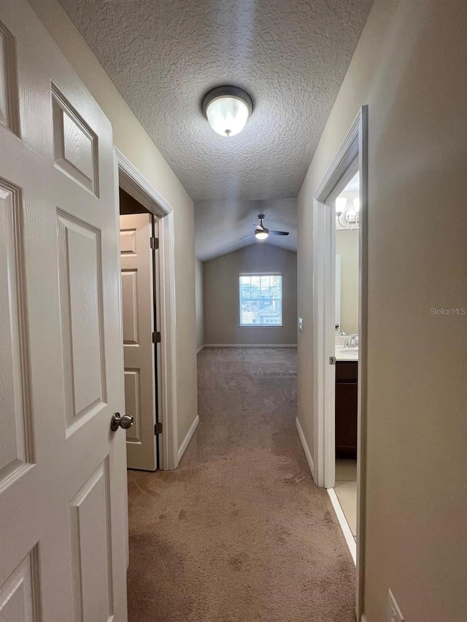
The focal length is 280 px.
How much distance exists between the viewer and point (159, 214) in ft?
6.77

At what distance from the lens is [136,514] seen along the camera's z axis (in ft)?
5.78

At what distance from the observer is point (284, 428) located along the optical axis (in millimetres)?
2904

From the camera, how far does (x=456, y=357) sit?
60 cm

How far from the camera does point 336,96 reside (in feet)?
4.53

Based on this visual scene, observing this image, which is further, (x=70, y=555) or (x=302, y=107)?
(x=302, y=107)

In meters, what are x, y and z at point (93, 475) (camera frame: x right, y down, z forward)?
(-0.44, 0.52, 0.88)

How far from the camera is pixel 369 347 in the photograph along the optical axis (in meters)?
1.07

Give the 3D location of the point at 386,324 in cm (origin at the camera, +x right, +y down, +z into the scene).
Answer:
(51, 5, 92)

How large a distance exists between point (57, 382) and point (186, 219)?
2185mm

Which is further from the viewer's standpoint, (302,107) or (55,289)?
(302,107)

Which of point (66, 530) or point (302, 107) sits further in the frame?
point (302, 107)

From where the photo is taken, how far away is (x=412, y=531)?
2.50 feet

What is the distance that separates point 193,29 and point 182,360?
2077 millimetres

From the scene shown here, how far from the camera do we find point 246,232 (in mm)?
5973

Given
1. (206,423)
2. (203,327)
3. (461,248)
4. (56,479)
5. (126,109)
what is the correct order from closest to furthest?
(461,248), (56,479), (126,109), (206,423), (203,327)

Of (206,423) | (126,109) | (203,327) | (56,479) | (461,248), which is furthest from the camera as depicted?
(203,327)

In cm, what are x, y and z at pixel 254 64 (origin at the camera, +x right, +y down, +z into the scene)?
(9, -105, 119)

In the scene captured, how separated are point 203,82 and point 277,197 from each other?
1.67 metres

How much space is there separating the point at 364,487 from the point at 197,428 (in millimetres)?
2103

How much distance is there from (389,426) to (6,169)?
1.21m

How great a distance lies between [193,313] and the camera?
294cm

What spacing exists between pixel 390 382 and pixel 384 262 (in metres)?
0.39
